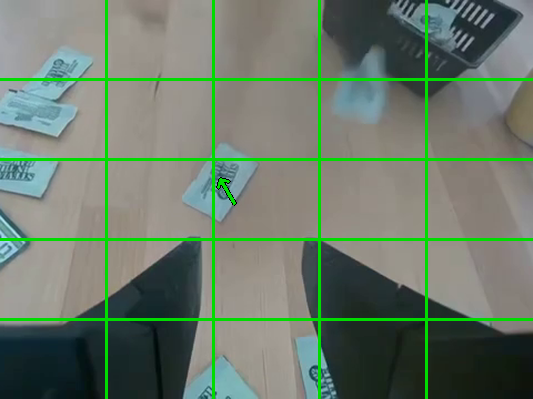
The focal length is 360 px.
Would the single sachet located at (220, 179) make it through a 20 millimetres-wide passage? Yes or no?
no
